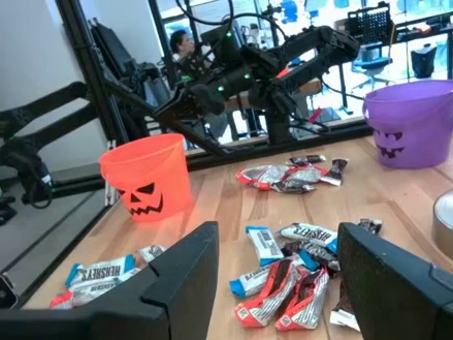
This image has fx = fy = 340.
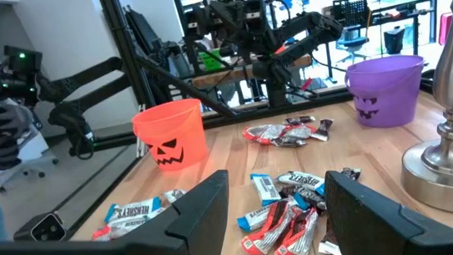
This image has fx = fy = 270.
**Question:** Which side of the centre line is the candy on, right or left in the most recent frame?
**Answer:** Right

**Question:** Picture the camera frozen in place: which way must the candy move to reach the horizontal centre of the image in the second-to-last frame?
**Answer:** Left

